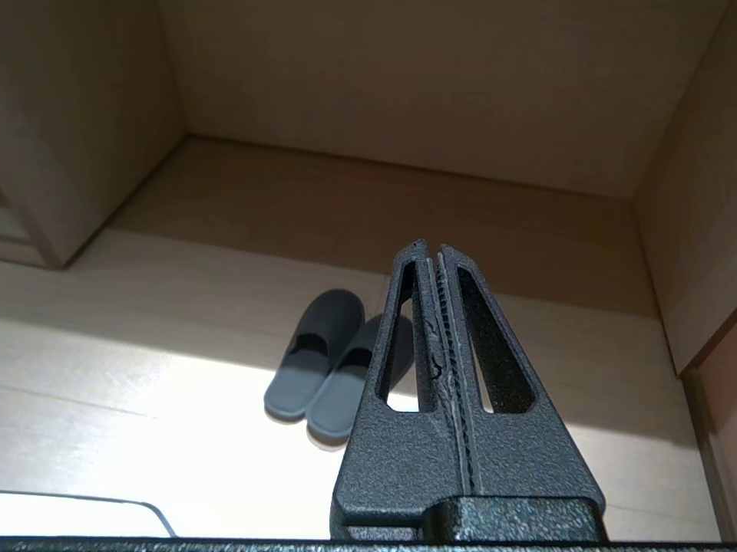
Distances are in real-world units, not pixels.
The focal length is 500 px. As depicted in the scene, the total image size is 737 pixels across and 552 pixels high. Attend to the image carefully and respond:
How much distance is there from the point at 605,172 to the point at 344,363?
31.45 inches

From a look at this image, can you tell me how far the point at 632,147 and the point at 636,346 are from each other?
0.492 m

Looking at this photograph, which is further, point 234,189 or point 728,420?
point 234,189

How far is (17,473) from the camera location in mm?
726

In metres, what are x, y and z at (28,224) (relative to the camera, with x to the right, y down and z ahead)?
(-0.609, -0.093, 0.915)

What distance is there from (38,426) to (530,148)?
3.625 feet

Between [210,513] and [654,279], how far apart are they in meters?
0.923

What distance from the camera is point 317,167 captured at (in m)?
1.257

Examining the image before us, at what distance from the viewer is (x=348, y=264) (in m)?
1.023

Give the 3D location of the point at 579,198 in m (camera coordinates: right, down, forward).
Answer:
(0.519, -0.192, 1.195)

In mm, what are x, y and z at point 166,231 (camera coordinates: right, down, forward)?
(-430, -95, 1082)

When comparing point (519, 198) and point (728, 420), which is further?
point (519, 198)

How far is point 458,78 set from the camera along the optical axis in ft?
3.559

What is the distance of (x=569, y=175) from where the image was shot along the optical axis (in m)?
1.188

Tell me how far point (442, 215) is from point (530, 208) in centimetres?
21.6

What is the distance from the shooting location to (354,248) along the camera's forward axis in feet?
3.463

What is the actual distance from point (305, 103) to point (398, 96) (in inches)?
8.98

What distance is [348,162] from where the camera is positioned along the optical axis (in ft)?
4.170

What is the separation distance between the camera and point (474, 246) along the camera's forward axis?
1.056m

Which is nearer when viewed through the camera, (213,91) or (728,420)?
(728,420)

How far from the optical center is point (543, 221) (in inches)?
44.56
